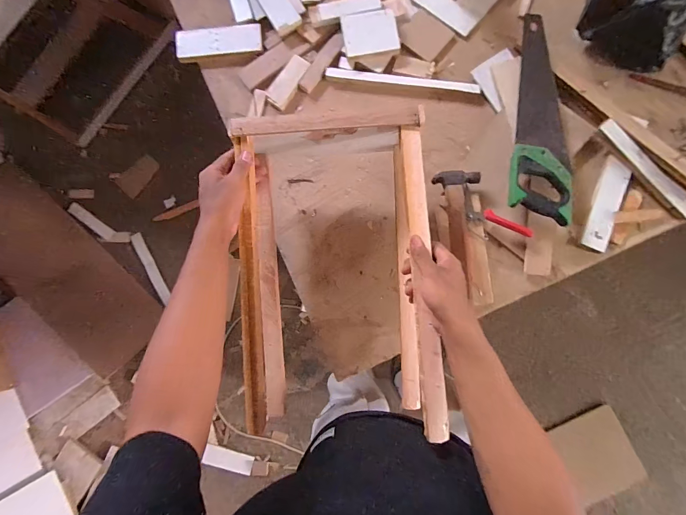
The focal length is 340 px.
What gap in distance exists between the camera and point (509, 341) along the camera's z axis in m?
1.524

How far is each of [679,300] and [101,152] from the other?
2.586m

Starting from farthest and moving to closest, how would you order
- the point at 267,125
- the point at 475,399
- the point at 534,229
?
1. the point at 534,229
2. the point at 267,125
3. the point at 475,399

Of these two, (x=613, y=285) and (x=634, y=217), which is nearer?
(x=634, y=217)

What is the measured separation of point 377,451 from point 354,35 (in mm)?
799

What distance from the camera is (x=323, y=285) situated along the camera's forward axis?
69.8 centimetres

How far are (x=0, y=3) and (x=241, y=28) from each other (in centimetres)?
88.9

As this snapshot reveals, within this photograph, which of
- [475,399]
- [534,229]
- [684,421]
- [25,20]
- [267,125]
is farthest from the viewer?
[684,421]

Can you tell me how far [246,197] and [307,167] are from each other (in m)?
0.238

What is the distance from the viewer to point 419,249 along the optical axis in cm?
48.3

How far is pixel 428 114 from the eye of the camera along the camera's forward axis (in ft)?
2.411

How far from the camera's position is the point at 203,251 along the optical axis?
1.437 feet

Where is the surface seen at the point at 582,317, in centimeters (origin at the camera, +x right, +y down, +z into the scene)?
(100.7, 25.3, 142.2)

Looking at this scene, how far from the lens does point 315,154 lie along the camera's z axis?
72.2cm

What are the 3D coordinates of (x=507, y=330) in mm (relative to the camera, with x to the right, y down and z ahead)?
(743, 328, 1532)

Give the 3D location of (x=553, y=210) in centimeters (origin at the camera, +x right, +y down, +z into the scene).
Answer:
(39.3, -8.9, 63.2)

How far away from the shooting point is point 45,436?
130.9cm

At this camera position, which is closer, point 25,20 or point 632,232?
point 632,232

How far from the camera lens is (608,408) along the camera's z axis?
1358 mm

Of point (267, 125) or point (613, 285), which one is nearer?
point (267, 125)

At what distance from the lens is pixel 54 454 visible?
4.372ft

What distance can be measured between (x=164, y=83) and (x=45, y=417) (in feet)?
4.764

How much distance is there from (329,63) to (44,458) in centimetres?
175.6
